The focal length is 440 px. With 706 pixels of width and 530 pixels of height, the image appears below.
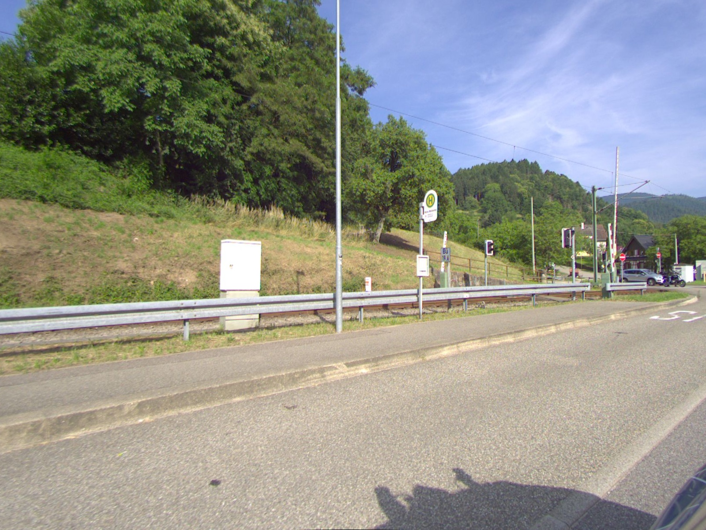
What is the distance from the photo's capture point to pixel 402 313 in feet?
41.1

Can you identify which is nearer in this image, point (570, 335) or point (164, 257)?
point (570, 335)

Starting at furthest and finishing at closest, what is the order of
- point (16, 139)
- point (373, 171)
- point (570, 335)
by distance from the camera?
point (373, 171), point (16, 139), point (570, 335)

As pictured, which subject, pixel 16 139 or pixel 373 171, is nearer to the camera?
pixel 16 139

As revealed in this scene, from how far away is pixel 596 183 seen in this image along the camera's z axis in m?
32.6

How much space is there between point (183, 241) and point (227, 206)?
6.78 m

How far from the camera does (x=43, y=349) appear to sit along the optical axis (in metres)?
6.61

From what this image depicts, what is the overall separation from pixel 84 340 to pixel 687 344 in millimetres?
10913

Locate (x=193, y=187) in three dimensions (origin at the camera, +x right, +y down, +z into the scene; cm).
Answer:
(-980, -459, 2681)

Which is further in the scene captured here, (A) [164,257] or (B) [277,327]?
(A) [164,257]

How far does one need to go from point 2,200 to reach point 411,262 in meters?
18.5

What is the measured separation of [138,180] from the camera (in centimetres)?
2340

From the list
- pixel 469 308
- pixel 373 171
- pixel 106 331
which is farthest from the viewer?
pixel 373 171

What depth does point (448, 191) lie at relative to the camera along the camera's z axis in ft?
96.5

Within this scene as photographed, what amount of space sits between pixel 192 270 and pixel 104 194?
22.6ft

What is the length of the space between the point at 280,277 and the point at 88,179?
10.5 metres

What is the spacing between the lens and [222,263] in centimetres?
891

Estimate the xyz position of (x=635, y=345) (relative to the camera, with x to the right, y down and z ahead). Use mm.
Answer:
(5285, 1448, 8218)

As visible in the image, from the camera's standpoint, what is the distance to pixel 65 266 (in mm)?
14600

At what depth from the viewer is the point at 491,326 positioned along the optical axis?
375 inches

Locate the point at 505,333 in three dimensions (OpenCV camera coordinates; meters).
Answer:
(3.05, 1.32, 8.80)

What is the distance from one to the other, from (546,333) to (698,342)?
271 centimetres

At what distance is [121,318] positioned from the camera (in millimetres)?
6591
